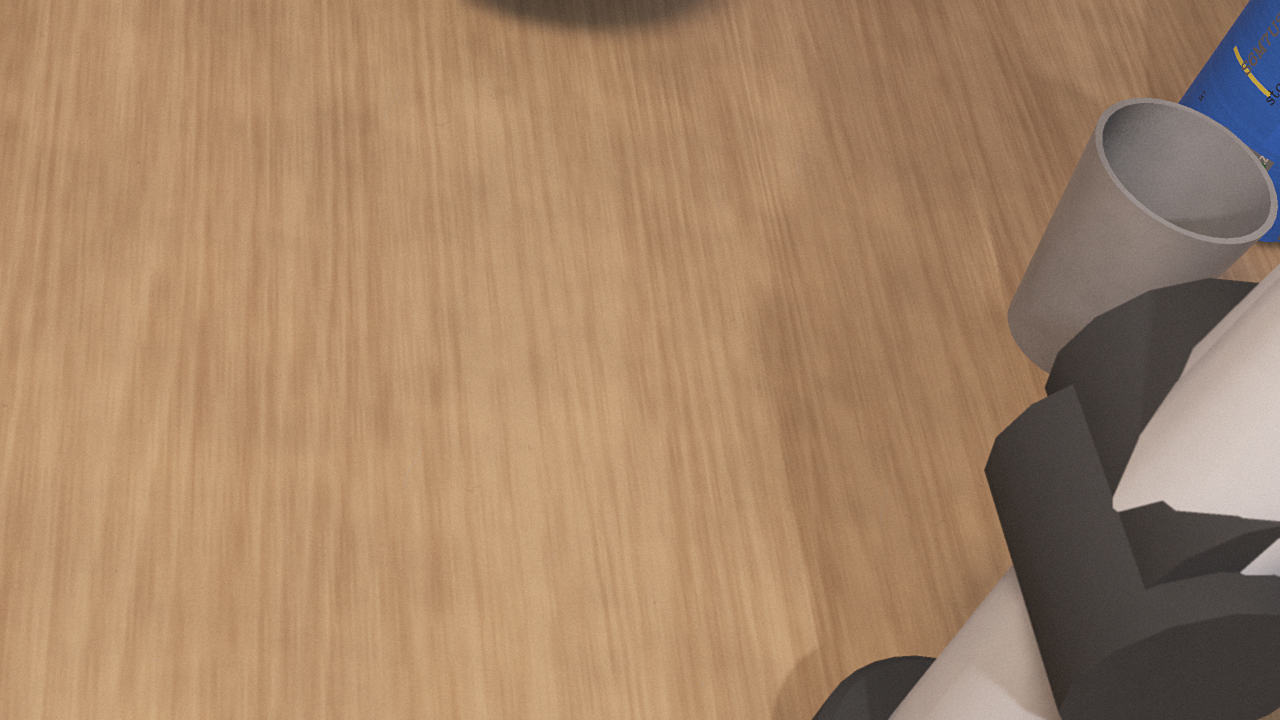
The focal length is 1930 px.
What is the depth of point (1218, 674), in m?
0.508
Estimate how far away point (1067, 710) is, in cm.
51.2
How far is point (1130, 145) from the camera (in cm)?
79.6
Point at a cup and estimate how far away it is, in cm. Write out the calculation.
Location: (1126, 238)
Edges: (1015, 341), (1227, 129)
Size in the image = √((1227 − 1015)² + (341 − 129)²) = 300 px
True size ≈ 12.2 cm
Distance from the camera = focal length × true size / size in the image = 1930 × 12.2 / 300 = 78.5 cm
